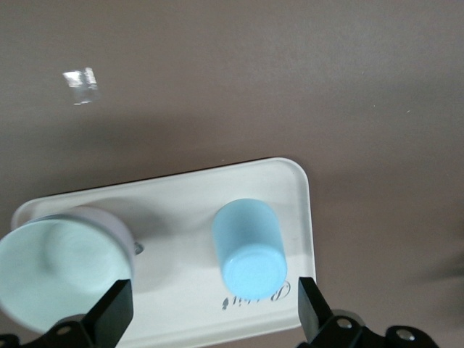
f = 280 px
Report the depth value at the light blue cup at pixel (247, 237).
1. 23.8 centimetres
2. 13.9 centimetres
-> 1. 23.8 centimetres
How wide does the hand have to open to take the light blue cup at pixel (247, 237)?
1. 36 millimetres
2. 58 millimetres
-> 2. 58 millimetres
